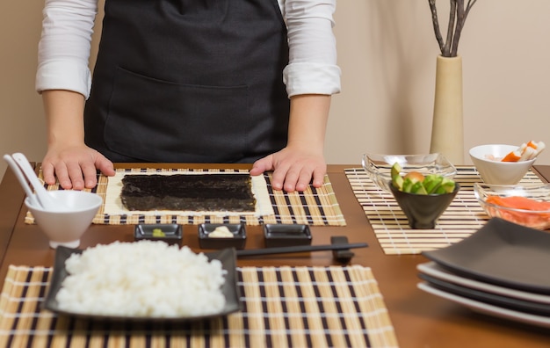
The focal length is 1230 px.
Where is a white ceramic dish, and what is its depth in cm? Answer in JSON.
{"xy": [67, 219], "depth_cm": 156.1}
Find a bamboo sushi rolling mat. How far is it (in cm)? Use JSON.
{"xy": [281, 203], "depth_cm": 178.6}
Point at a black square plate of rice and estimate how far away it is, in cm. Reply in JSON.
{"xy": [214, 255], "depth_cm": 149.8}
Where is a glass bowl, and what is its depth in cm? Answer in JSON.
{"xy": [407, 165], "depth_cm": 192.7}
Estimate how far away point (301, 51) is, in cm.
208.5
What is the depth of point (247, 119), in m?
2.12
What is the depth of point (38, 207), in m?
1.59
